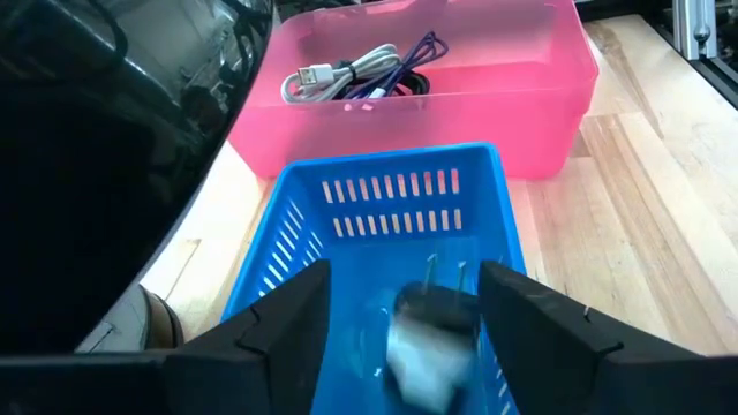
- Compute the norm of the vector from the surface at (x=552, y=391) to the surface at (x=216, y=238).
- About 23.6 cm apart.
- Compute the norm of the vector from the surface at (x=414, y=157) to the surface at (x=160, y=304).
- About 16.8 cm apart.
- Compute the norm of the vector from the surface at (x=208, y=251) to the surface at (x=497, y=265).
- About 20.7 cm apart.
- Seen from the camera, which is farther off, the surface at (x=552, y=391) or the surface at (x=414, y=157)?
- The surface at (x=414, y=157) sits farther back.
- Looking at this photo, what's the depth of the surface at (x=497, y=265)?
- I'd estimate 10.1 cm.
- What distance separates the surface at (x=208, y=251) from the camera?
- I'd estimate 25.0 cm.
- What distance is the surface at (x=217, y=261) from the camera at?
- About 24.2 cm.
